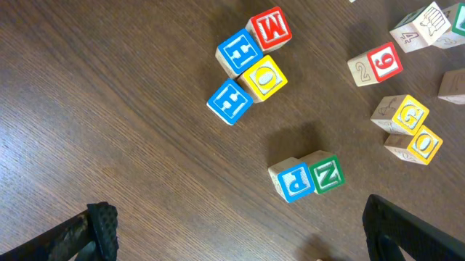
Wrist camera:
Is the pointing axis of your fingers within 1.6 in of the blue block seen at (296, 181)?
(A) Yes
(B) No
(B)
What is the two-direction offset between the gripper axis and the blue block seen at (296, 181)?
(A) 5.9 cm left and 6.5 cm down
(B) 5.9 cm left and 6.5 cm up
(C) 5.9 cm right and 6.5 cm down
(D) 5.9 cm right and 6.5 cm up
(C)
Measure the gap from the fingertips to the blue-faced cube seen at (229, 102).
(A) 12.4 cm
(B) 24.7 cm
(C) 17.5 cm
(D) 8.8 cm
(A)
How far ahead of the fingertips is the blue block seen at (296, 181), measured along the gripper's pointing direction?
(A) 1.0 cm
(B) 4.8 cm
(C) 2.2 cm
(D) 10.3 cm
(D)
